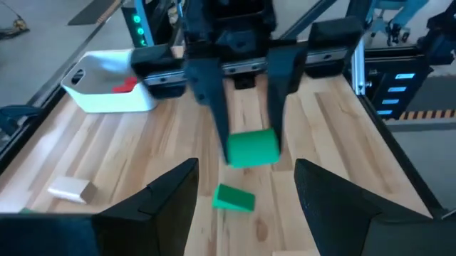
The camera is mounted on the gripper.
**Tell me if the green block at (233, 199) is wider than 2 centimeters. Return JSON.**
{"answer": true}

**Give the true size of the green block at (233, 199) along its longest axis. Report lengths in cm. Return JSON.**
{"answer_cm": 6.5}

